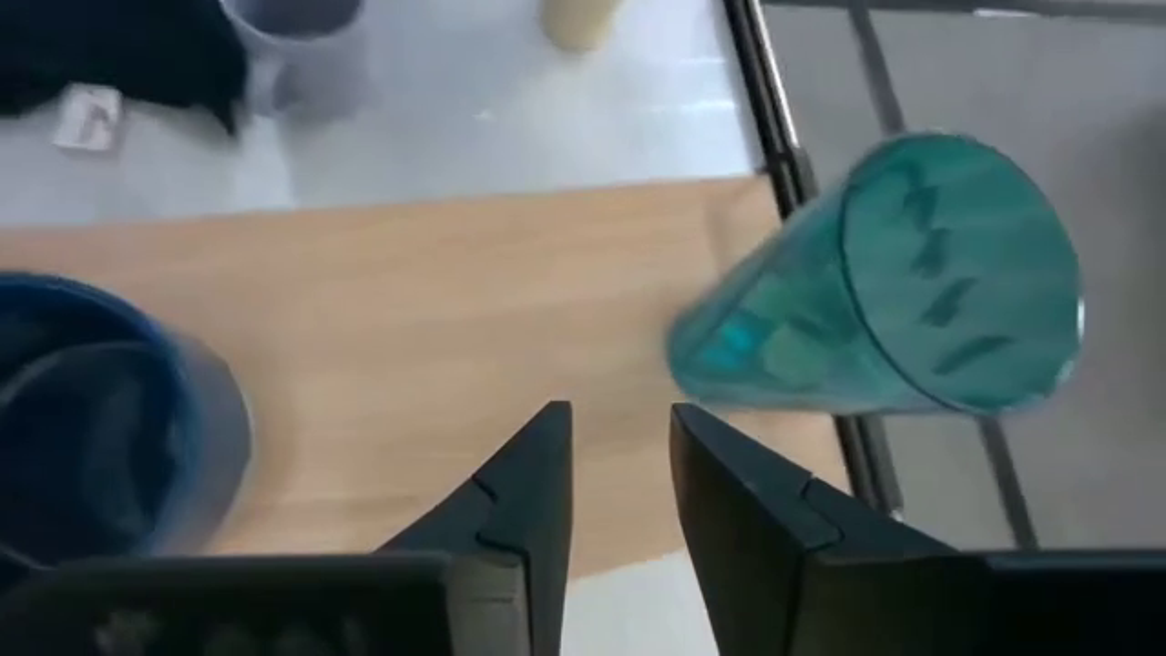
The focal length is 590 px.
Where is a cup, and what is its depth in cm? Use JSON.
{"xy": [900, 308], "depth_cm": 23.1}
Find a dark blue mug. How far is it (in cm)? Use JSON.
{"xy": [122, 409], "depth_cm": 26.9}
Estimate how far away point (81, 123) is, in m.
0.398
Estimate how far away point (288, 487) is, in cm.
26.2
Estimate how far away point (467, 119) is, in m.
0.486
